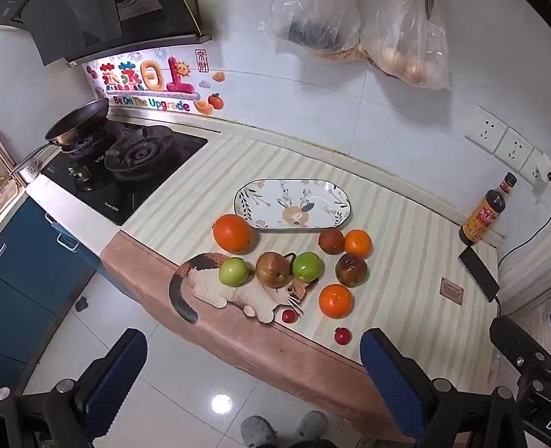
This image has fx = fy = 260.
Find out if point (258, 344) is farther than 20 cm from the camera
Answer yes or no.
yes

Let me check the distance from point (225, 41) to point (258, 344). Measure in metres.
about 0.750 m

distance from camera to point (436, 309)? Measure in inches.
about 19.0 in

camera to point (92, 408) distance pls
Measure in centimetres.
about 5.3 cm

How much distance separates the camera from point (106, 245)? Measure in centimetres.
about 56.4 cm

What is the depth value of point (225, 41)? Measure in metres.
about 0.579 m

